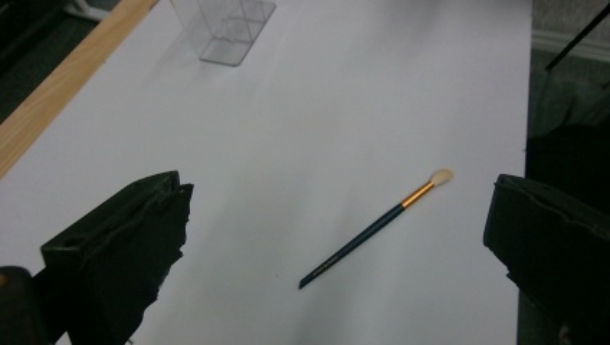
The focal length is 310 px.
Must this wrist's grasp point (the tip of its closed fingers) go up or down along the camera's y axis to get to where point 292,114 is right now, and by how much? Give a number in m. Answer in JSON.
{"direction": "up", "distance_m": 0.070}

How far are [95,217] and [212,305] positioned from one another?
0.210 m

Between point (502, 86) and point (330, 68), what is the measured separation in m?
0.184

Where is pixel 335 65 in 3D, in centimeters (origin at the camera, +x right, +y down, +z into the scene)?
(3.6, -12.5, 36.3)

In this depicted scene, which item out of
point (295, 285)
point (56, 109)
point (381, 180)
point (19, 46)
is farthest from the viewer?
point (19, 46)

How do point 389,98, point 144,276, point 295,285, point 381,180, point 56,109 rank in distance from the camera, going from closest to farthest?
point 144,276 → point 295,285 → point 381,180 → point 389,98 → point 56,109

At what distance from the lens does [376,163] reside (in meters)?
0.295

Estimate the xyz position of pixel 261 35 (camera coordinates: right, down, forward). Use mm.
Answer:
(-57, -179, 404)

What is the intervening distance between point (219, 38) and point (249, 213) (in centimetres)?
20.2

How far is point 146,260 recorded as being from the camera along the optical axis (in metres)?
0.070

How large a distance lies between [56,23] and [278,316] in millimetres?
2042

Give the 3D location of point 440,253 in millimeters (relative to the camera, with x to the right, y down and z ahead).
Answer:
(109, 65, 249)

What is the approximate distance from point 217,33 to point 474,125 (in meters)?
0.284

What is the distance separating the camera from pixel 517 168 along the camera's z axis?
27.8 centimetres

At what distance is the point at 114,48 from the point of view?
1.489ft

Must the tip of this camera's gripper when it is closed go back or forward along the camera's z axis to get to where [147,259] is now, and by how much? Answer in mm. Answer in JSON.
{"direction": "back", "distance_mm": 43}

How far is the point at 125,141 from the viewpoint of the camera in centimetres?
34.1

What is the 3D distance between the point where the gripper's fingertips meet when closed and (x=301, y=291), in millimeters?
159

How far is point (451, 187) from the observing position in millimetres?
276

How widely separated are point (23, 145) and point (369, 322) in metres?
0.444

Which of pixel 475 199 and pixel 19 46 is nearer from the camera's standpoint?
pixel 475 199

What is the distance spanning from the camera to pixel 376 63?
0.357m

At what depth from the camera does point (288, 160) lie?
1.007 ft

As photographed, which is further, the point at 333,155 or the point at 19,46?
the point at 19,46

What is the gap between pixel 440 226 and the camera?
0.260 m

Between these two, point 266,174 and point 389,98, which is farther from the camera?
point 389,98

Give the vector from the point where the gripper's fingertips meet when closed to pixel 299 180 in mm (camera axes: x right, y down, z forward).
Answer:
(-14, 0, 181)
